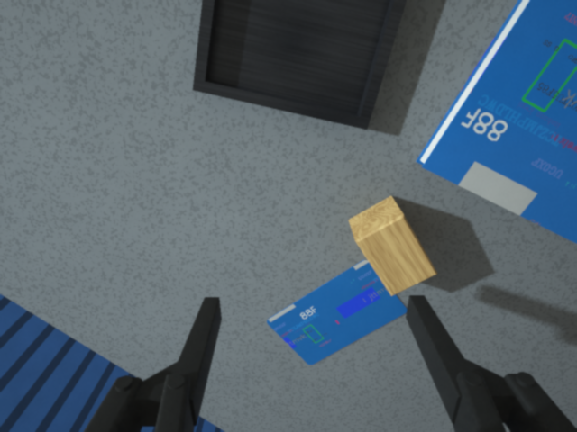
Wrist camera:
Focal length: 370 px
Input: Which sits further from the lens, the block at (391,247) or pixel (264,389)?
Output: Pixel (264,389).
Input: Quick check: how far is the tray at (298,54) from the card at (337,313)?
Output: About 17.0 cm.
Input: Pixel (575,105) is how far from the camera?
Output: About 19.2 cm.
